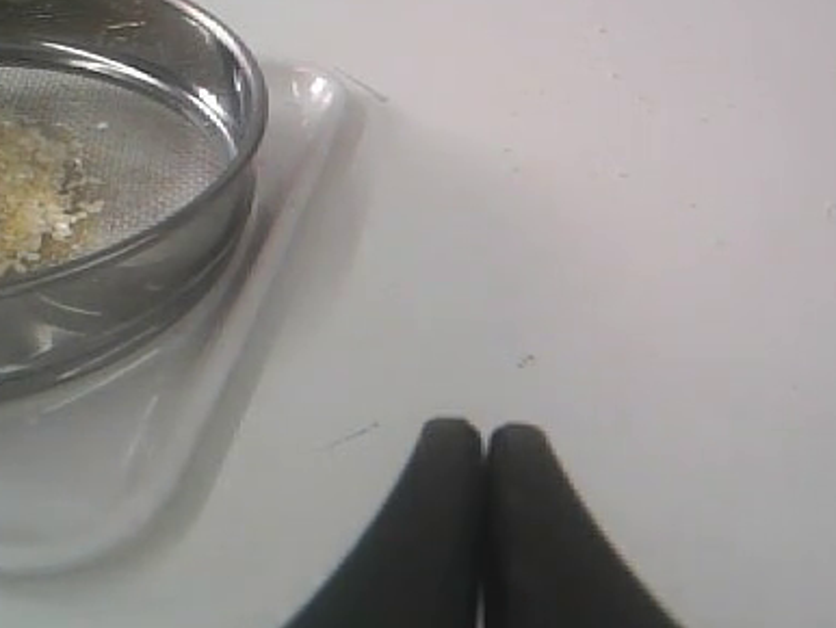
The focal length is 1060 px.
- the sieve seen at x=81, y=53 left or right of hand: Left.
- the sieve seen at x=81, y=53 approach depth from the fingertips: 32.7 cm.
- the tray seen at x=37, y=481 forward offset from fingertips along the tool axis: 15.1 cm.
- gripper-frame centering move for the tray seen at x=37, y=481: Left: 12.0 cm, down: 9.8 cm.
